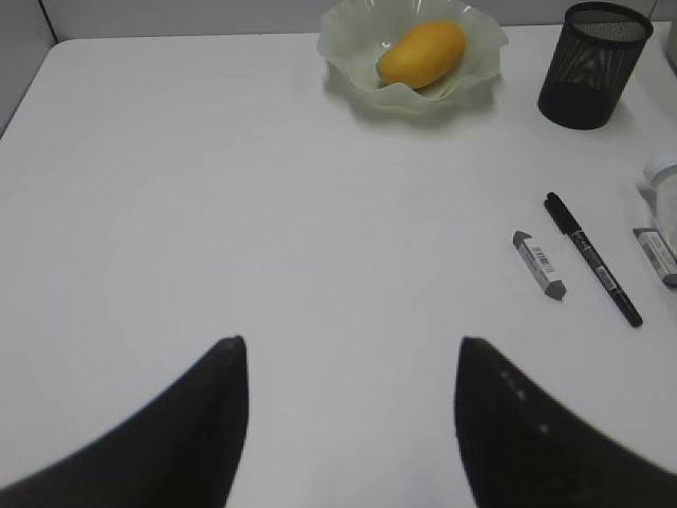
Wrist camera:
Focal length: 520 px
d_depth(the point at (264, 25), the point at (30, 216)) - 205 millimeters
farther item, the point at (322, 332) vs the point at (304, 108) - the point at (304, 108)
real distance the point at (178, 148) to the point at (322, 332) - 258 millimeters
